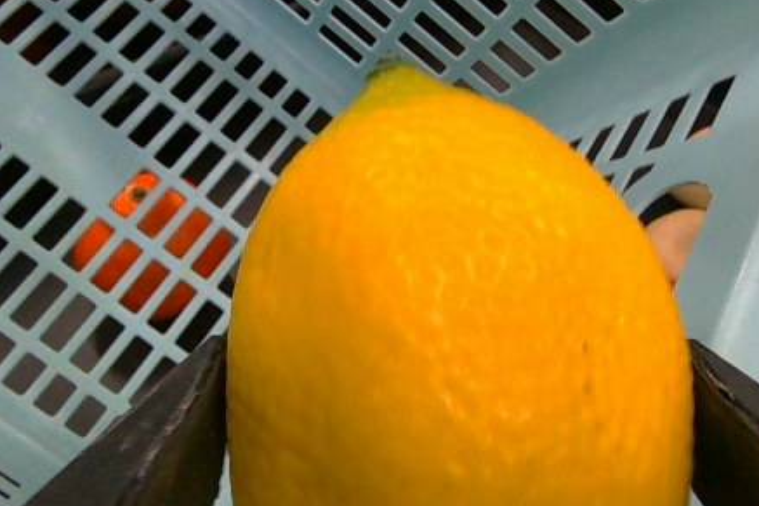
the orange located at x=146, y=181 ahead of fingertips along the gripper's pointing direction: 0.193 m.
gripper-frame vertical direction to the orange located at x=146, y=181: Down.
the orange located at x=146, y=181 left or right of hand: Left.
